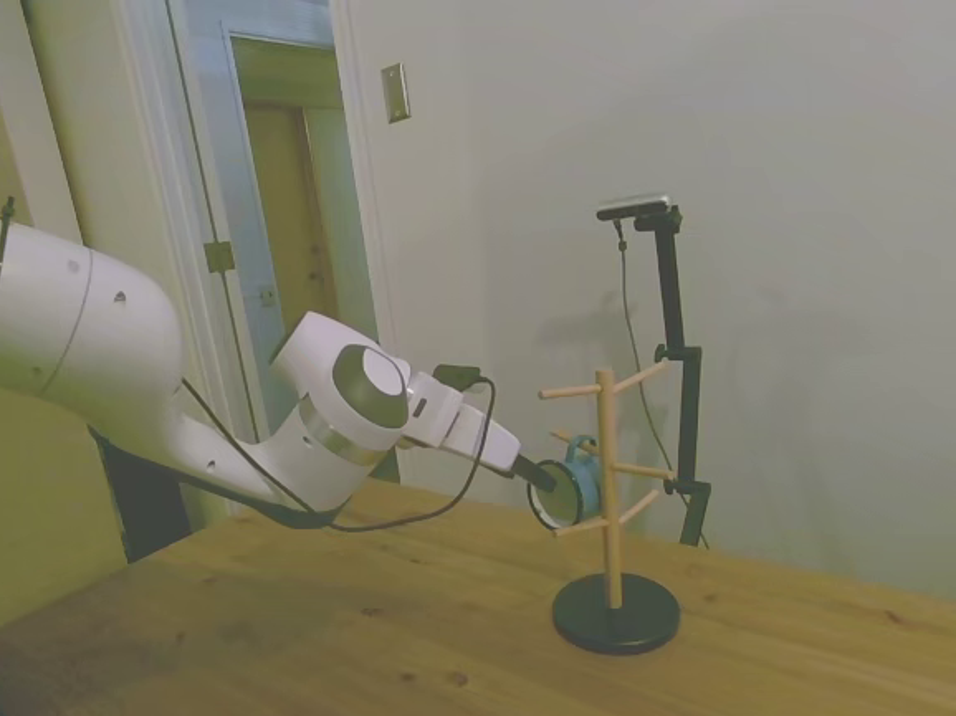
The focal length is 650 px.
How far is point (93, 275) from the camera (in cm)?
43.4
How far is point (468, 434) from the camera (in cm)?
65.4
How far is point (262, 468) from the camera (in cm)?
61.0
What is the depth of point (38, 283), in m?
0.41
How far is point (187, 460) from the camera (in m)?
0.55
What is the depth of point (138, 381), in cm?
45.8
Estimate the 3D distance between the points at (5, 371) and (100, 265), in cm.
9.1
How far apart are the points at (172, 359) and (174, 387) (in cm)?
2.9
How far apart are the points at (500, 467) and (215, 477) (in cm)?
27.7
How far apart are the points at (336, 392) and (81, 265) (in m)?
0.22
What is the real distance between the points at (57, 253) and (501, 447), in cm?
42.3
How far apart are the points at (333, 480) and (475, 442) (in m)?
0.15
